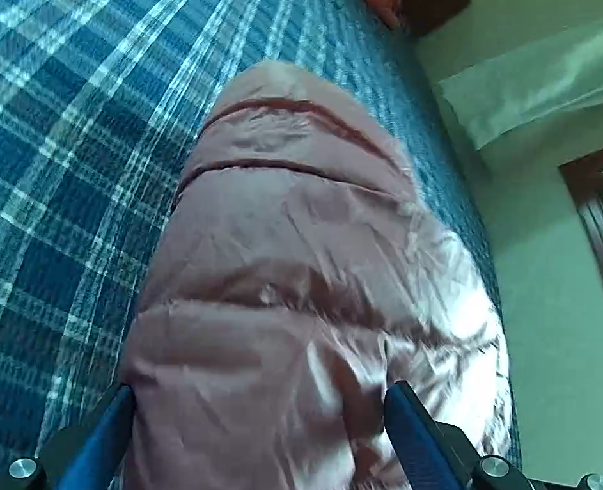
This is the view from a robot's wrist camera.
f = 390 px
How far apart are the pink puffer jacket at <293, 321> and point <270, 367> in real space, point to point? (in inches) The distance from the pink puffer jacket at <293, 321> to point <270, 367> is 0.6 inches.
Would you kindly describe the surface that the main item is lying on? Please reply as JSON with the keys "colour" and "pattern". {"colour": "blue and white", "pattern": "plaid"}
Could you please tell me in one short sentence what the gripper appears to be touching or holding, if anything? The gripper's open fingers are at the shiny, quilted pink item, but they don't clearly grip anything.
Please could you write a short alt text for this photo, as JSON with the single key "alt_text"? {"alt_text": "A shiny pink quilted item lies on blue plaid fabric, with two gripper fingers at the bottom of the view."}
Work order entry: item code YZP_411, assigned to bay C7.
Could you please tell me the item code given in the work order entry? YZP_411
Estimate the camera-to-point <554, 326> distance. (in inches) Seen from the camera, point <554, 326> lies at a depth of 30.7 inches.
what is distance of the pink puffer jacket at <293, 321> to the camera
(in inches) Measured from the camera, the pink puffer jacket at <293, 321> is 4.2 inches away.
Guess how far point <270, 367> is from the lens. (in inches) Point <270, 367> is at a depth of 3.9 inches.
